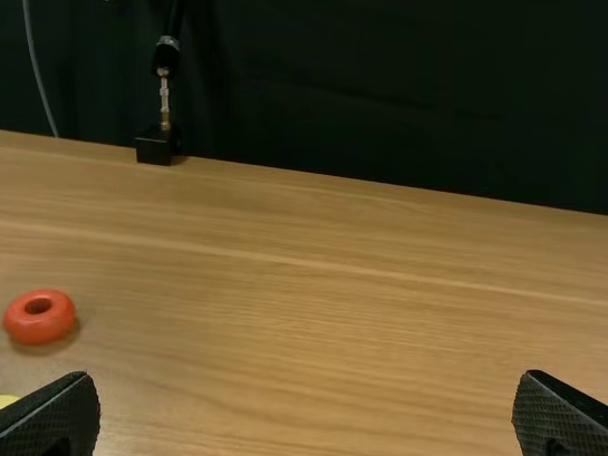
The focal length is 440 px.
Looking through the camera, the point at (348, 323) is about 13.8in away.
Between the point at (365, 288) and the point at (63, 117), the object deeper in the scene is the point at (63, 117).
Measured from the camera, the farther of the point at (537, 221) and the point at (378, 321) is the point at (537, 221).
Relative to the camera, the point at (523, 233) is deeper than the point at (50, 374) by 10.3in.
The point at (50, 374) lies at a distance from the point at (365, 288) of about 10.0in.
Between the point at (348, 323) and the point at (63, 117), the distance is 24.4in.
